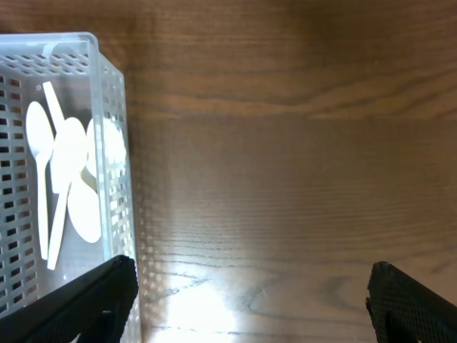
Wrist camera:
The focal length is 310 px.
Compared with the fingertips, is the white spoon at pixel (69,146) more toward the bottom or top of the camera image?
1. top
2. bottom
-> 1. top
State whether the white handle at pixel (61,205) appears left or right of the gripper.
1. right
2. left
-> 2. left
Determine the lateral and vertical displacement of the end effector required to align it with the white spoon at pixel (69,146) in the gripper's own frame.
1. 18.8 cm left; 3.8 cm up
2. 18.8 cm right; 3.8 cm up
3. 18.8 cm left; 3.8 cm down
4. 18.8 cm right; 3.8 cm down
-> 3. 18.8 cm left; 3.8 cm down
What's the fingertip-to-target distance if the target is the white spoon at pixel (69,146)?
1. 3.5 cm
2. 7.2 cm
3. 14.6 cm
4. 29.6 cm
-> 4. 29.6 cm
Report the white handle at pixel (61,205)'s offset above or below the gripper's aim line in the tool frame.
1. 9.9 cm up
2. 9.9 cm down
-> 2. 9.9 cm down
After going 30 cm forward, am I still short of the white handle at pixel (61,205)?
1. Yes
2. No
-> 2. No
